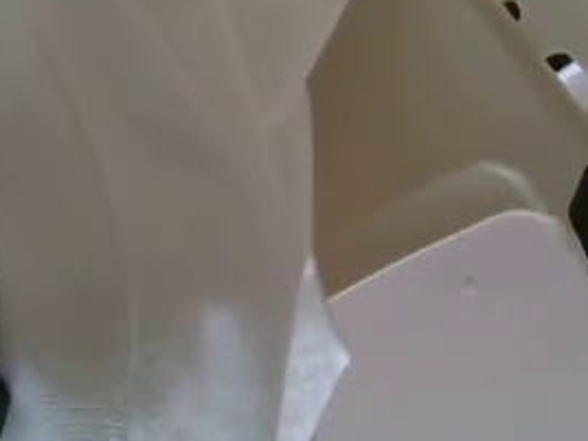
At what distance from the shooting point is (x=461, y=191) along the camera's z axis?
8.95 inches

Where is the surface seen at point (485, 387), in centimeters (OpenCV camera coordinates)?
(15.2, 13.3, 57.8)

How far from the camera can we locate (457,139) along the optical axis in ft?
0.760

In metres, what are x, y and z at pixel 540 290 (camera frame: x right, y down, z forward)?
(0.196, 0.057, 0.584)

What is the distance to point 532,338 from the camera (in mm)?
577

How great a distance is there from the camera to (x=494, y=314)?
592mm

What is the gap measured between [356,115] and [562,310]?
0.405 meters

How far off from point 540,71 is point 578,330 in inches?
15.12

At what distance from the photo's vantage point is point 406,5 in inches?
9.47

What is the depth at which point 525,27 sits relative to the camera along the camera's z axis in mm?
238

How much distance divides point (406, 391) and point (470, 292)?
97 mm

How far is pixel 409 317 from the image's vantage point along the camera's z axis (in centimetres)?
61.3

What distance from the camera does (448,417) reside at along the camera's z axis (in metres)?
0.580

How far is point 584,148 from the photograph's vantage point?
22.7 centimetres

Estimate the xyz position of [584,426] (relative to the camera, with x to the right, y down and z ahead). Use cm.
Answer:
(21.8, 15.6, 54.7)
